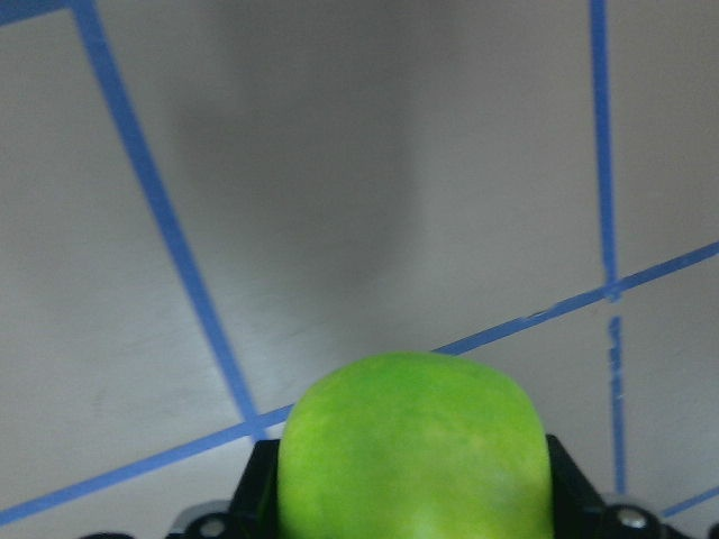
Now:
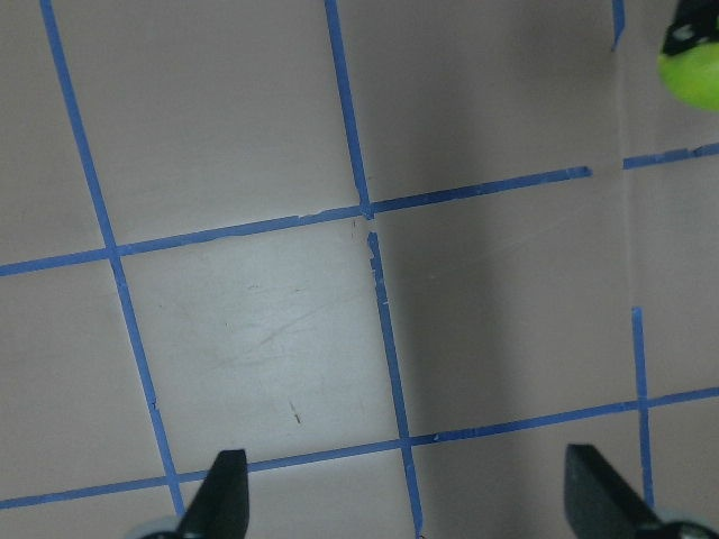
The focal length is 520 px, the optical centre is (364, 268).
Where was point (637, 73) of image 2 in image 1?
out of view
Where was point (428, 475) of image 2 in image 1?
out of view
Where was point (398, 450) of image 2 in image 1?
out of view
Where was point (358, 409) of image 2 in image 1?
out of view
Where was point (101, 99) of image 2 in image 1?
out of view
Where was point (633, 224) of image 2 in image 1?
out of view
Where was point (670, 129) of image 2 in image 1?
out of view
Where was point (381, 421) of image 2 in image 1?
out of view
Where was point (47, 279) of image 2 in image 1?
out of view
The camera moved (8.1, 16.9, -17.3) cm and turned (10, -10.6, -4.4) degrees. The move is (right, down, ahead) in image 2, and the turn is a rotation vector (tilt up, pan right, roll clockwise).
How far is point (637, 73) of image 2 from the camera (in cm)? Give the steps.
Match in image 1: out of view, so can't triangulate
Estimated depth ≈ 45.6 cm
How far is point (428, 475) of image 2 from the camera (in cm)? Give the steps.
Match in image 1: out of view, so can't triangulate
Estimated depth ≈ 53.4 cm
